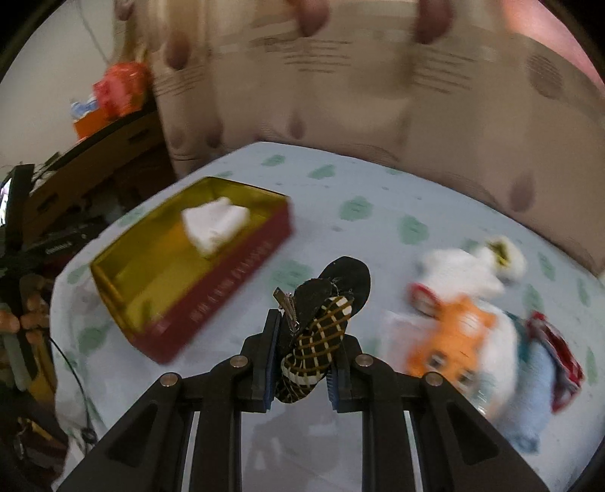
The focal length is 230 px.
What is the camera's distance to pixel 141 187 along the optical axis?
74.1 centimetres

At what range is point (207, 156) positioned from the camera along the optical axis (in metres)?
0.722

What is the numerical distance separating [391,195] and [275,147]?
32.5 cm

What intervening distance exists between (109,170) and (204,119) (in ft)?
1.267

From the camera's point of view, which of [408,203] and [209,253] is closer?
[209,253]

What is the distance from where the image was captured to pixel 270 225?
0.823ft

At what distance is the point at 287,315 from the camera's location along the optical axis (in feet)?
0.327

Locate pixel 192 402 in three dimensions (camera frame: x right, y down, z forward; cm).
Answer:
(-3.8, 5.1, 6.3)

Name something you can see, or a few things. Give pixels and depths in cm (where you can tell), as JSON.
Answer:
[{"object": "orange plush toy", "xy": [453, 333], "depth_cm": 14.1}, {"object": "white sock", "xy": [465, 268], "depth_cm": 18.7}, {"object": "folded white cloth", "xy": [215, 223], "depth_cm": 27.5}, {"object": "light blue cloth", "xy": [533, 394]}]

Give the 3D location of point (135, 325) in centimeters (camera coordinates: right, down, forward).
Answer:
(-18.8, 7.8, 20.7)

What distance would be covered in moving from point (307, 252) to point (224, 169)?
1.040 feet

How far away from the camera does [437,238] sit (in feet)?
0.922

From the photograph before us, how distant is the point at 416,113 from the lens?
31.1 cm

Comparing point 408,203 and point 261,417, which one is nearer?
point 261,417

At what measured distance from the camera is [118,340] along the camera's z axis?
0.616 feet

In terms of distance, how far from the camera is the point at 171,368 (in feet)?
0.573

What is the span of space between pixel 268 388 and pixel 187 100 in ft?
2.522

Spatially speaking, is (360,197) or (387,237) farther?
(360,197)
